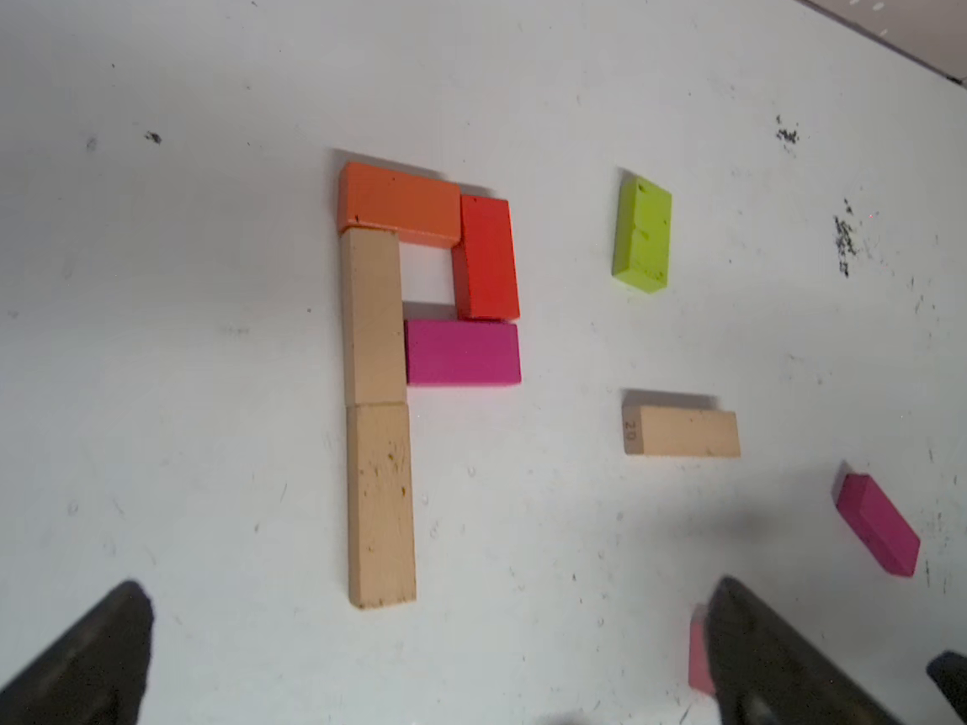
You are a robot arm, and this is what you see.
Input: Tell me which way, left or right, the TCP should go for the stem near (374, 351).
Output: Left.
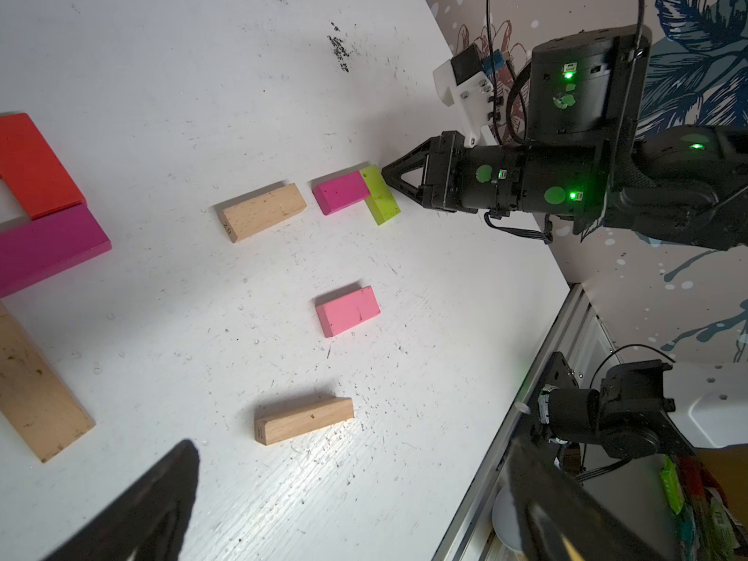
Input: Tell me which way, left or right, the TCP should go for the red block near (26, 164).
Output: Left.
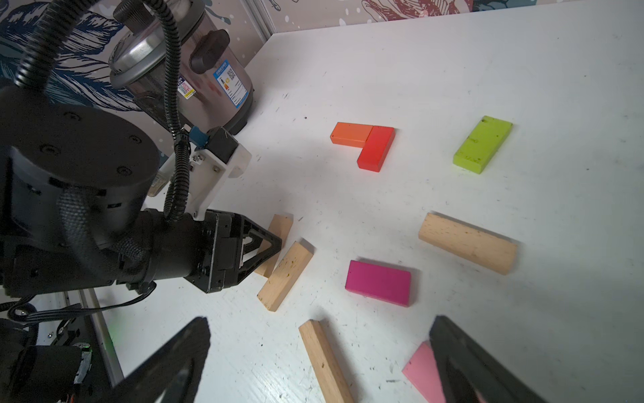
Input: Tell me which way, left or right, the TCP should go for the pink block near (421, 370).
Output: Right.
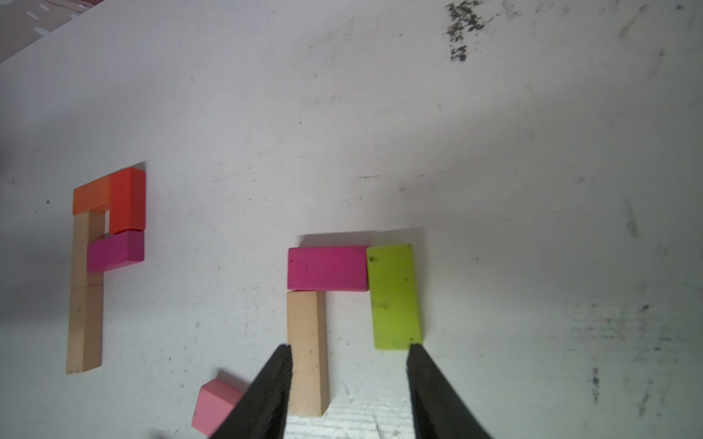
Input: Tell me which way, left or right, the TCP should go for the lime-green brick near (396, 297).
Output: Right.
